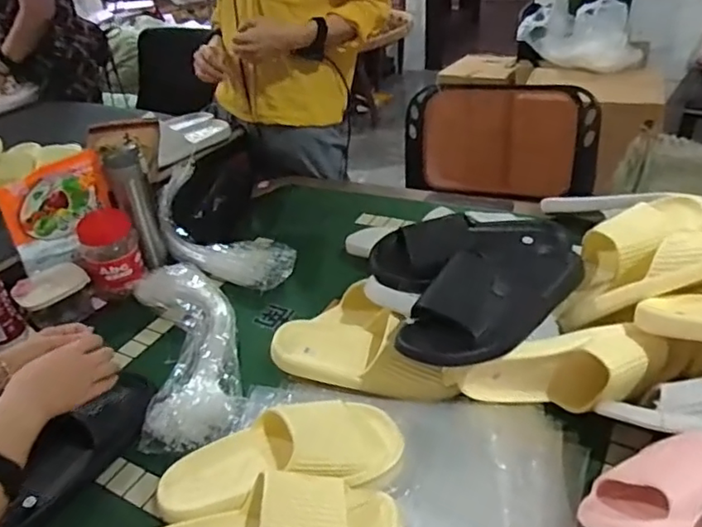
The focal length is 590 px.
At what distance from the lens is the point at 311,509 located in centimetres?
54.0

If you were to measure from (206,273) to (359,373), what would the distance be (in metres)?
0.377

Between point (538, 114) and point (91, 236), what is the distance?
1654mm

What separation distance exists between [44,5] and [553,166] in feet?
5.533

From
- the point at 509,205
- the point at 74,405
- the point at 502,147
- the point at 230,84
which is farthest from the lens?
the point at 502,147

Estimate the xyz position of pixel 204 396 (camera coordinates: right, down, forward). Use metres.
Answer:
(-0.175, 0.159, 0.702)

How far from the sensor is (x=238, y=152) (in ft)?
4.219

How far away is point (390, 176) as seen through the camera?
8.207 feet

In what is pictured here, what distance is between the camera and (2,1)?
1.557m

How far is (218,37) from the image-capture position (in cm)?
125.6

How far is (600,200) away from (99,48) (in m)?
1.511

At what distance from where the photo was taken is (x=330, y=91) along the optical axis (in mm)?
1256

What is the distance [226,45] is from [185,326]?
0.697 metres

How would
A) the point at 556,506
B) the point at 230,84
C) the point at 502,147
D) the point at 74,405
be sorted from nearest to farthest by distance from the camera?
the point at 556,506 → the point at 74,405 → the point at 230,84 → the point at 502,147

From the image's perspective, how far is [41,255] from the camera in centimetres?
91.1

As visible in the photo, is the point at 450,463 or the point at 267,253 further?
the point at 267,253

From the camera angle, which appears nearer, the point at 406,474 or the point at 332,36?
the point at 406,474

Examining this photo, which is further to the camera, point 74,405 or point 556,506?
point 74,405

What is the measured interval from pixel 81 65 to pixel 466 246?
1.449 m

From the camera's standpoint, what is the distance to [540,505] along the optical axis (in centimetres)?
57.0

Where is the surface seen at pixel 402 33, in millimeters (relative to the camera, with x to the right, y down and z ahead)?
(235, -1056, 2745)

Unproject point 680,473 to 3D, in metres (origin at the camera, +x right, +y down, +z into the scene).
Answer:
(0.273, 0.174, 0.517)

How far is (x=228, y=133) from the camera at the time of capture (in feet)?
4.176
